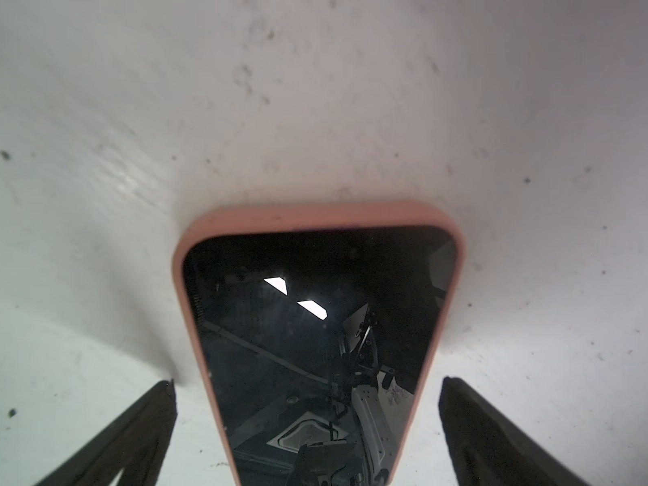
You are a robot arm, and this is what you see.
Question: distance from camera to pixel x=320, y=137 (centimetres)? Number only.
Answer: 6.4

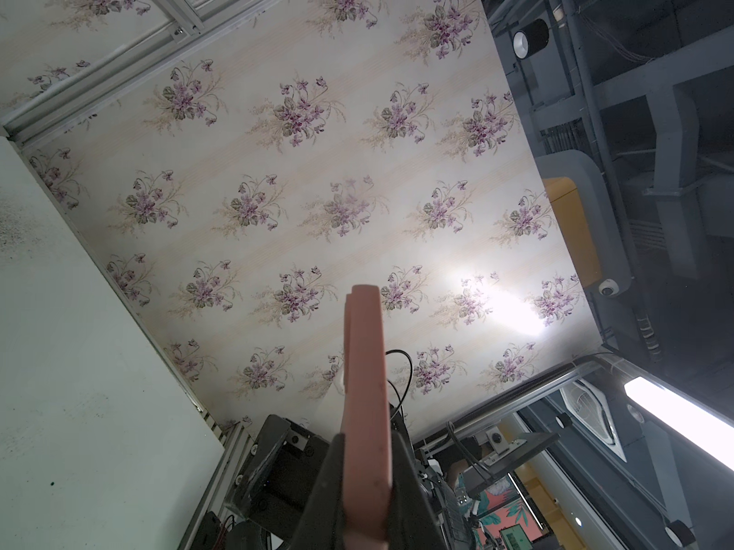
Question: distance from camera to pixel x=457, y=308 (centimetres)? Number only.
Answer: 79.3

